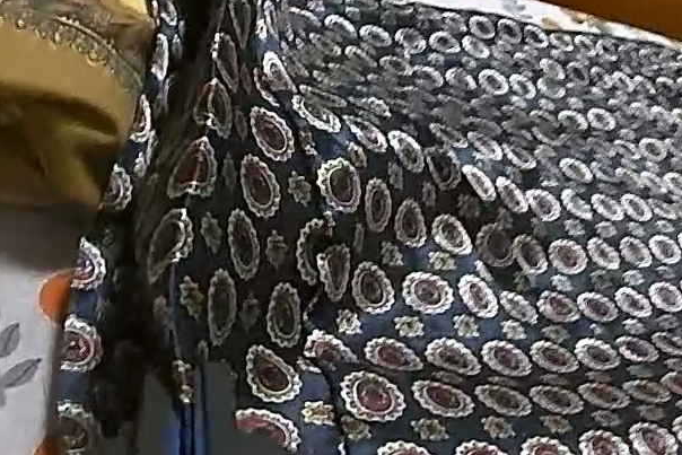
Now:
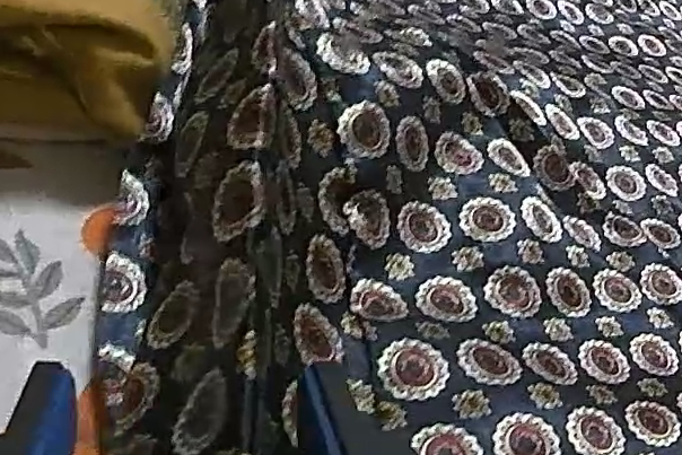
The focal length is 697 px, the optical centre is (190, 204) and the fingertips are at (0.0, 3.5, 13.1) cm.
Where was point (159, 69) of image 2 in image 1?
[118, 143]
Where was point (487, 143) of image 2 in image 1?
[433, 218]
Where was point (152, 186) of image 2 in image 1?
[110, 253]
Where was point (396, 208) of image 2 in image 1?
[354, 265]
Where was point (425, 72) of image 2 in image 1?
[387, 140]
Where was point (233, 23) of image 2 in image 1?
[191, 89]
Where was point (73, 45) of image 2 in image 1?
[37, 118]
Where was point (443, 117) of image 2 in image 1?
[405, 184]
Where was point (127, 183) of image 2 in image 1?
[84, 249]
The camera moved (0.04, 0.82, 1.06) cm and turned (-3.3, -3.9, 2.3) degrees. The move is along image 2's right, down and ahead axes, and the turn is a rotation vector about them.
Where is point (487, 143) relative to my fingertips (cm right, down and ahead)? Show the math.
Same point in image 1: (433, 218)
Lens distortion: too large to triangulate
Estimated depth: about 20.3 cm
Right of the camera: about 9.3 cm
Down from the camera: about -1.9 cm
Offset = (right, down, depth) - fingertips = (9.3, -1.9, 20.3) - (0.0, 3.5, 13.1) = (9.3, -5.4, 7.2) cm
Between the fingers? no
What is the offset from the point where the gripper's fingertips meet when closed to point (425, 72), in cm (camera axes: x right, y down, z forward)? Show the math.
Same point in image 1: (387, 140)
Lens distortion: too large to triangulate
Estimated depth: about 20.4 cm
Right of the camera: about 7.3 cm
Down from the camera: about -4.1 cm
Offset = (right, down, depth) - fingertips = (7.3, -4.1, 20.4) - (0.0, 3.5, 13.1) = (7.3, -7.6, 7.3) cm
Between the fingers? no
